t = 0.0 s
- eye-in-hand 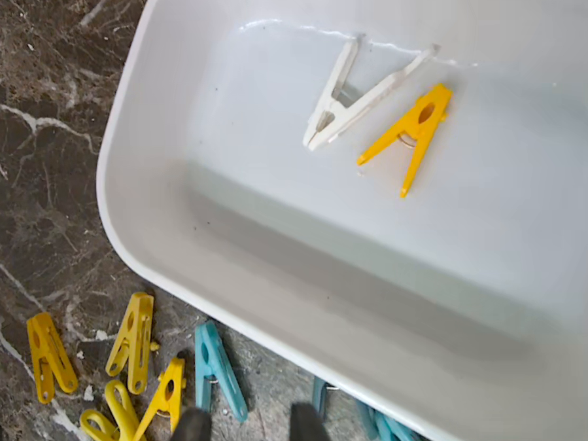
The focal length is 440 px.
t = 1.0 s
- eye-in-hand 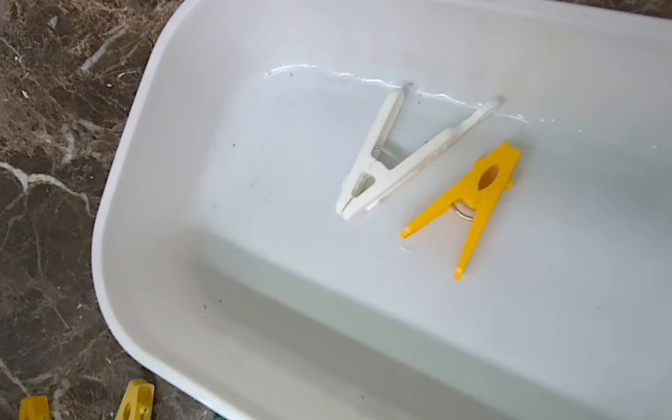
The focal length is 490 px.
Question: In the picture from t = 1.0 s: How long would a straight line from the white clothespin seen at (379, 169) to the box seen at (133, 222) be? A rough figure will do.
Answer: 115 mm

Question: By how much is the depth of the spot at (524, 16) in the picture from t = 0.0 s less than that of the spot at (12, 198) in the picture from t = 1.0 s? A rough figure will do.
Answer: 119 mm

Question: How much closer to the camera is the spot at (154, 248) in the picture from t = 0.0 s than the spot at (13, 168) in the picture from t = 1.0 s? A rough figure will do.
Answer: 72 mm

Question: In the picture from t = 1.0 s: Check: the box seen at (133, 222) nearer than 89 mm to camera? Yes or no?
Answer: No

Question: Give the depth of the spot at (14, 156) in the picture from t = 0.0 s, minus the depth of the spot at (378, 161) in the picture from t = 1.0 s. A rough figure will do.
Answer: 87 mm

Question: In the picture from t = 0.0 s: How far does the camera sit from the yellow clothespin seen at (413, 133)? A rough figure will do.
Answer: 227 mm

